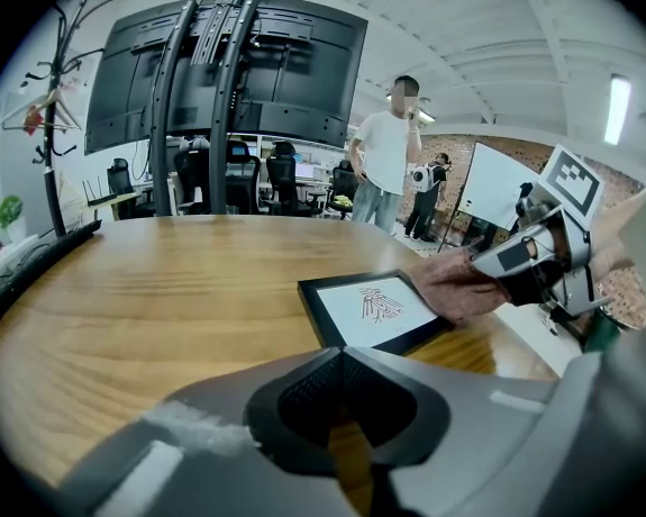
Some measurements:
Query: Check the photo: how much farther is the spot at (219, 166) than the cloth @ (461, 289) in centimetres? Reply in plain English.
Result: Roughly 29.7 cm.
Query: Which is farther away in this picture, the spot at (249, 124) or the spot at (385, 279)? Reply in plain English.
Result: Looks like the spot at (249, 124).
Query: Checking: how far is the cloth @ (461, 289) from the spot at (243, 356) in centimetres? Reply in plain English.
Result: About 20.6 cm.
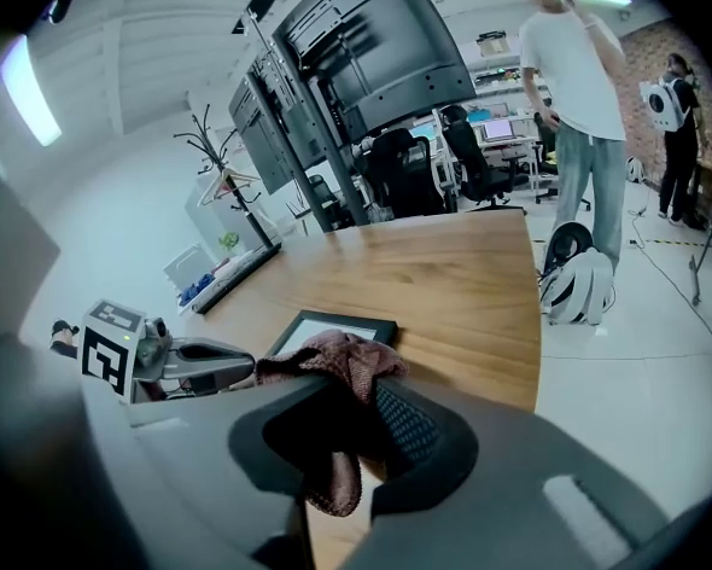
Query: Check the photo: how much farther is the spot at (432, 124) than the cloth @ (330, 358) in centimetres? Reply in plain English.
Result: Roughly 156.6 cm.
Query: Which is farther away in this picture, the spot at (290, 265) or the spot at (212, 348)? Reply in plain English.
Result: Looks like the spot at (290, 265).
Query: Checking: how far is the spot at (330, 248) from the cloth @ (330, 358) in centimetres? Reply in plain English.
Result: About 40.9 cm.
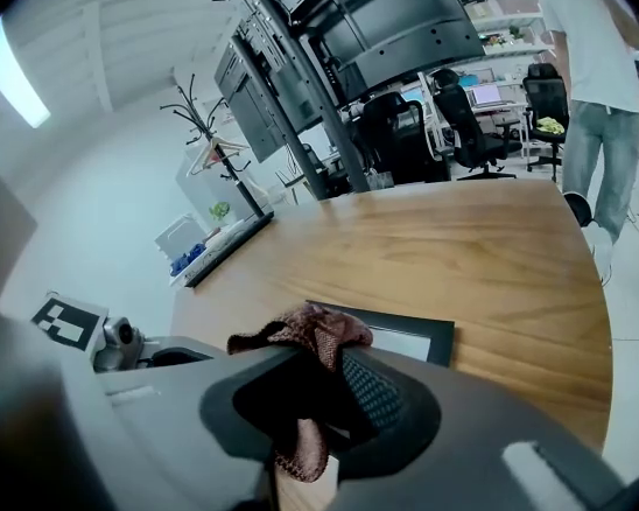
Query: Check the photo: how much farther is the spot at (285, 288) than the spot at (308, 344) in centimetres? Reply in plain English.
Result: Roughly 16.3 cm.
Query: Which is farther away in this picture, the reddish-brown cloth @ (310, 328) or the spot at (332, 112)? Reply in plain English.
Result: Looks like the spot at (332, 112).
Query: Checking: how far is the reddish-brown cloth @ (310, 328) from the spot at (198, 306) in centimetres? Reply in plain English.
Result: About 42.3 cm.
